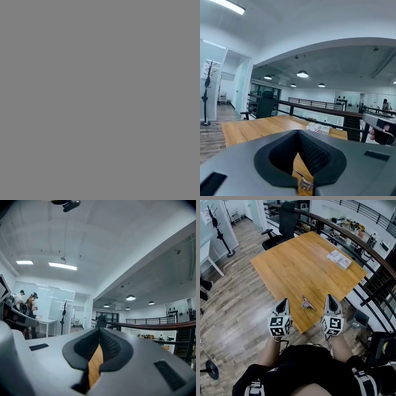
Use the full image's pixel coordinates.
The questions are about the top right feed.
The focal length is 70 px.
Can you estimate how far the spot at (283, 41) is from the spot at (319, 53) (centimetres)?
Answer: 224.3 centimetres
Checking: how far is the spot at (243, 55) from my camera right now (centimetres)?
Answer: 242.9 centimetres
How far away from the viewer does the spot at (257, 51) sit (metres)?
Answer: 2.785 metres
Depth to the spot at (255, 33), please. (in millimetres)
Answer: 2429 millimetres
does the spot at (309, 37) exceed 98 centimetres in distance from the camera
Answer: yes
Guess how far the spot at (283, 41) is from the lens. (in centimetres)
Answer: 191.9 centimetres
